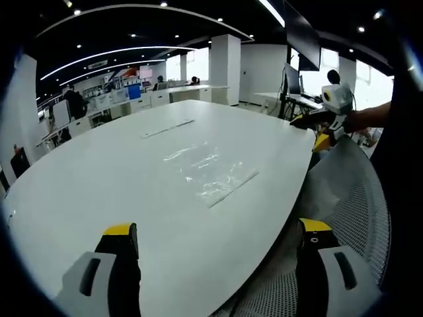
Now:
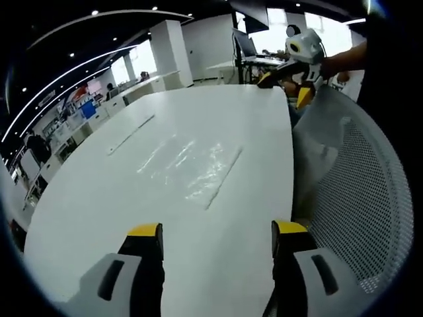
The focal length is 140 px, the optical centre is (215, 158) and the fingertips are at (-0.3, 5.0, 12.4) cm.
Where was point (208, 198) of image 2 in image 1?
[214, 200]
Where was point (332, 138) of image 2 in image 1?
[339, 187]
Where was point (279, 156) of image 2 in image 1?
[287, 189]
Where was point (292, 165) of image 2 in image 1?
[295, 199]
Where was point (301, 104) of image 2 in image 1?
[317, 148]
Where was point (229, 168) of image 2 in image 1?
[241, 183]
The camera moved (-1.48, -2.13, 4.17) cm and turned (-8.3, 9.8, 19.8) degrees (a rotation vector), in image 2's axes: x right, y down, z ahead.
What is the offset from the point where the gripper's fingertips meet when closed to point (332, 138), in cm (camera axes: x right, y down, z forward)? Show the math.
Match in image 1: (339, 187)
Lens distortion: too large to triangulate
Depth by eye ≈ 19.1 cm
Right of the camera ≈ 22.1 cm
Down from the camera ≈ -3.9 cm
Offset = (right, down, depth) − fingertips = (22.1, -3.9, 19.1) − (-0.3, 5.0, 12.4) = (22.4, -8.9, 6.7) cm
If I closed now, would that point be between the fingertips? no
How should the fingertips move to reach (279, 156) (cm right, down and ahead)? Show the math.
Match in image 1: (287, 189)
Lens distortion: too large to triangulate
Depth by eye ≈ 28.9 cm
Right of the camera ≈ 14.3 cm
Down from the camera ≈ -0.5 cm
Offset = (right, down, depth) − fingertips = (14.3, -0.5, 28.9) − (-0.3, 5.0, 12.4) = (14.6, -5.5, 16.5) cm
If I closed now, would that point be between the fingertips? no
